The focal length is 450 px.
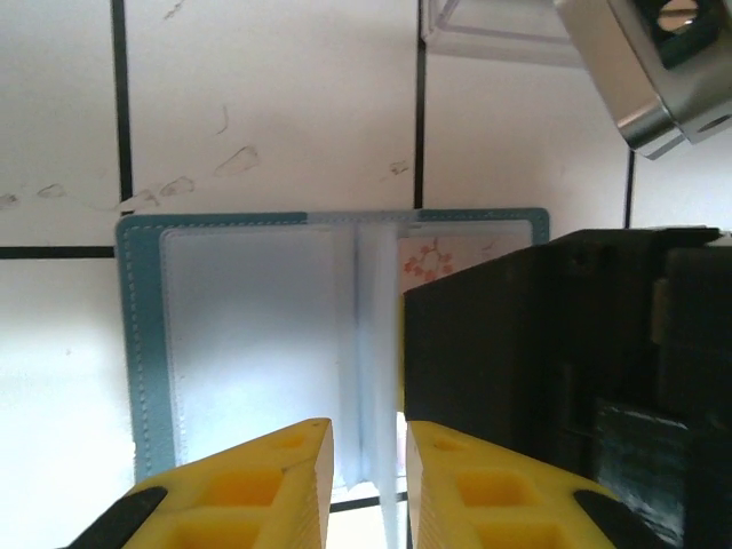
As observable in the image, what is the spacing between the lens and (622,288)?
0.087 meters

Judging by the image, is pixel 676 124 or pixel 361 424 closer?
pixel 676 124

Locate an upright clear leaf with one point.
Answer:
[372,344]

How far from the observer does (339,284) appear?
165 millimetres

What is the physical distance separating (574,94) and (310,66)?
0.109 m

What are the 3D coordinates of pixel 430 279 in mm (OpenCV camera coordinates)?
(26, 1, 175)

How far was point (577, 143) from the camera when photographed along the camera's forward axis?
7.35 inches

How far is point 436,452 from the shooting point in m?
0.075

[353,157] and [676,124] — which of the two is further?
[353,157]

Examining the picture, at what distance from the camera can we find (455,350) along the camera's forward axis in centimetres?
10.9

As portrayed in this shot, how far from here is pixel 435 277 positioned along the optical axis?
0.175 m

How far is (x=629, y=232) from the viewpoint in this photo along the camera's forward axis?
3.45 inches

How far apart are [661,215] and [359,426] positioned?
0.164 meters

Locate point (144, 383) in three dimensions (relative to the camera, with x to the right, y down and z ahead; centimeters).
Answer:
(-7.3, 3.6, 15.0)

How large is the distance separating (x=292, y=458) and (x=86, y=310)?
0.106 meters

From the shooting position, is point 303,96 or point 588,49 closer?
point 588,49

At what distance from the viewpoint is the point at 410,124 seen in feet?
0.544

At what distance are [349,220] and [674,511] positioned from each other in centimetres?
12.5
